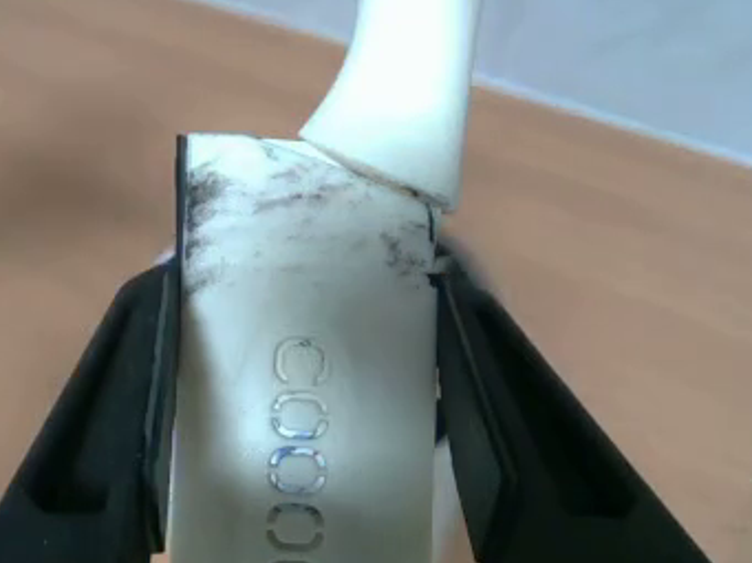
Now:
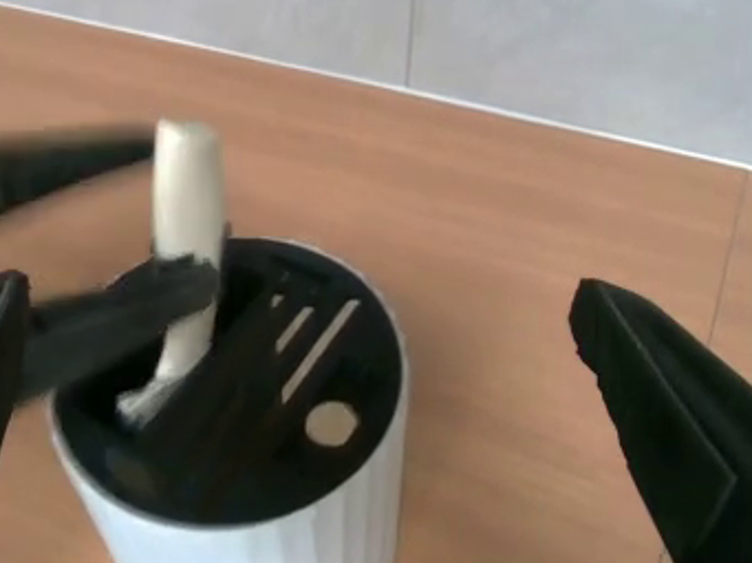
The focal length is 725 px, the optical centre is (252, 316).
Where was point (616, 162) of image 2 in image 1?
[704, 176]
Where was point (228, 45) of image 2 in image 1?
[307, 19]
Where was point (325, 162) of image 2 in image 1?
hidden
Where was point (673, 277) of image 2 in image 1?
out of view
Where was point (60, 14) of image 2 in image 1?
out of view
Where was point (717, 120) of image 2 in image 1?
out of view
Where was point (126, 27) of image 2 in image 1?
out of view
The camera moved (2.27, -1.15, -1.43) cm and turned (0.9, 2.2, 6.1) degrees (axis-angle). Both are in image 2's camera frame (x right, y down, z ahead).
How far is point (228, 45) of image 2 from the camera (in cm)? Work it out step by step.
In image 1: (307, 19)
Lens distortion: small
With the camera's turn undone = (307, 19) rotated by (-0.9, -2.2, -6.1) degrees = (248, 30)
Shift in x = 248 − 228 = 20 px
Pixels from centre = 248 − 252 = -4 px
Depth = (focal length × move right − pixels from centre × move ahead) / shift = (725 × 2.27 − (-4) × (-1.43)) / 20 = (1645.75 − 5.72) / 20 = 1640.03 / 20 = 82.0 cm
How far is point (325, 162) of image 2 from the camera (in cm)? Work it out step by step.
In image 1: hidden, so can't triangulate
Estimated depth ≈ 72.9 cm
